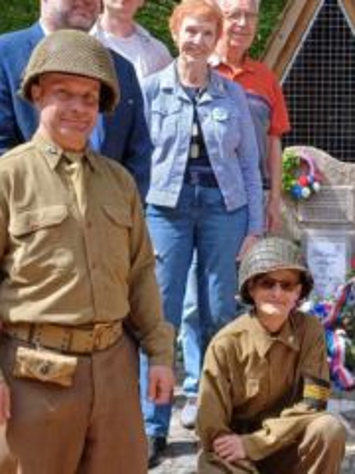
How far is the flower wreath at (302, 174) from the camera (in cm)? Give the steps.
Opposite edges: (297, 151), (297, 201)
Physical span ~ 31.3 cm
Apparent span = 201 - 151 = 50 px
Focal length ~ 1020 px
Distance = focal length * physical span / apparent span = 1020 * 31.3 / 50 = 638.5 cm
